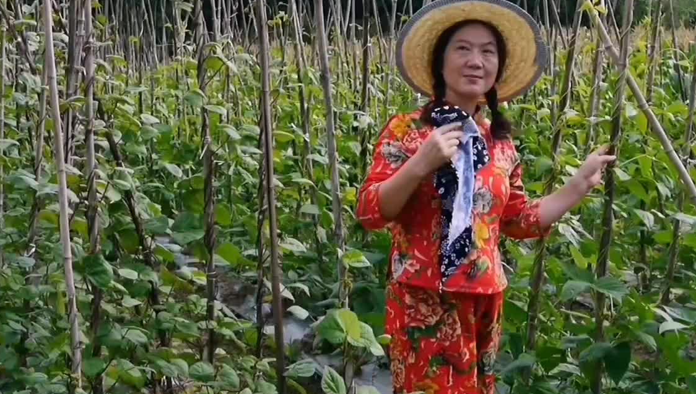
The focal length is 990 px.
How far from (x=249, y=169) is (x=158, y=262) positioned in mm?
655

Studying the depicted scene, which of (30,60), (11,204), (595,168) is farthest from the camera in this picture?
(11,204)

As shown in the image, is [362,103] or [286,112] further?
[286,112]

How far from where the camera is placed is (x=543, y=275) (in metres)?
2.28

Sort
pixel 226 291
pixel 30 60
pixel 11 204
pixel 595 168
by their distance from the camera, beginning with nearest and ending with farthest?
1. pixel 595 168
2. pixel 30 60
3. pixel 11 204
4. pixel 226 291

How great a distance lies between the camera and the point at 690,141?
2.52 meters

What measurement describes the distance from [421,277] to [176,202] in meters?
2.21

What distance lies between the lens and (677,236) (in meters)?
2.37

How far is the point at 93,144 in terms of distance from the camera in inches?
82.3

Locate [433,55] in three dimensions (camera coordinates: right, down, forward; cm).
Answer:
(18, -29, 203)

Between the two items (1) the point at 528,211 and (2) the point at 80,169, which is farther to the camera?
(2) the point at 80,169

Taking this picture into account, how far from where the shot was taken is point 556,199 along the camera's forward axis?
2019mm

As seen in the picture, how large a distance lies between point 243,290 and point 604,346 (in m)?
1.75

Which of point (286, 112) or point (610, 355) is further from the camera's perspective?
point (286, 112)

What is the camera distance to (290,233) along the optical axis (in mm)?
3379

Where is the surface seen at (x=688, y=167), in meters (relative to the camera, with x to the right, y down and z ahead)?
(0.88, -0.07, 2.52)

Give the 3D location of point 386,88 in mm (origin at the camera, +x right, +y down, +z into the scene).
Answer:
(153, -439, 3975)

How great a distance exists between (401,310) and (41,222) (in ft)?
3.38

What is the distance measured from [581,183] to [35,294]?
120 cm

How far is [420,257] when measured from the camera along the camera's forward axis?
76.9 inches

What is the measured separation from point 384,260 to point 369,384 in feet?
1.21

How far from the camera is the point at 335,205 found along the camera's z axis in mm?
2070

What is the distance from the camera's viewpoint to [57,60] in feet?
8.05
